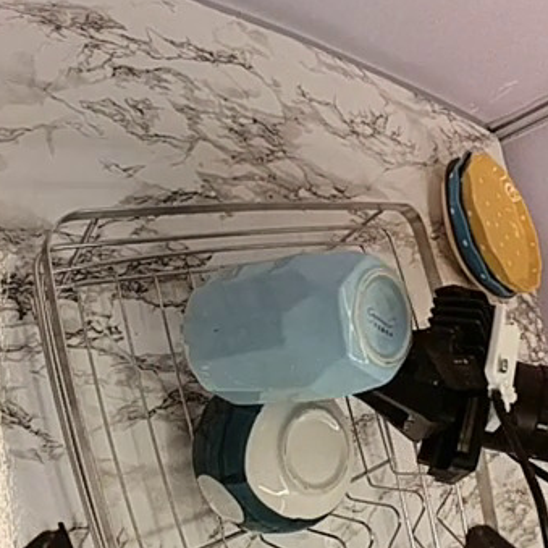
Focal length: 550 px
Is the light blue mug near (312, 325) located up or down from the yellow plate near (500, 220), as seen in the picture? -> Down
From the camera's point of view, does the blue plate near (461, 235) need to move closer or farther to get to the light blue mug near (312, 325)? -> Closer
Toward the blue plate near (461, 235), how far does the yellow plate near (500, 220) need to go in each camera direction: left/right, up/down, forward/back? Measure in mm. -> Left by 80 millimeters; down by 25 millimeters; back by 59 millimeters
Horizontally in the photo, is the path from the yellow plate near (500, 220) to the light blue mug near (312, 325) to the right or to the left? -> Left
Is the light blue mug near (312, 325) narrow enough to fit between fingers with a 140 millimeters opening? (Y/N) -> Y
